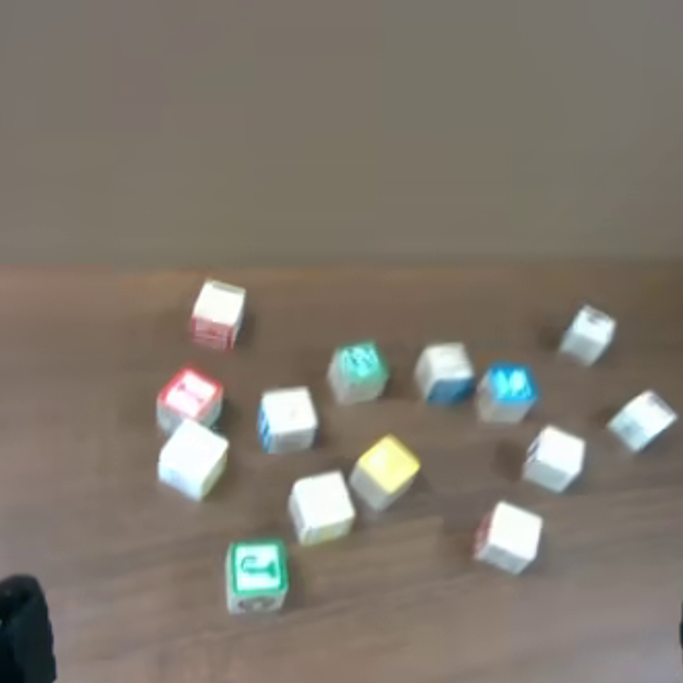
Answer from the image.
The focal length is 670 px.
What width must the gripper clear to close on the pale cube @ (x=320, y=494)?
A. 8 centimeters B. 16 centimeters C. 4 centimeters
C.

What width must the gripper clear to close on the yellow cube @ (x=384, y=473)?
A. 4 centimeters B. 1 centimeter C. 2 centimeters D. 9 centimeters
A.

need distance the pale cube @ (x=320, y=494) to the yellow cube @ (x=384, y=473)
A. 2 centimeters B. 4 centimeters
B.

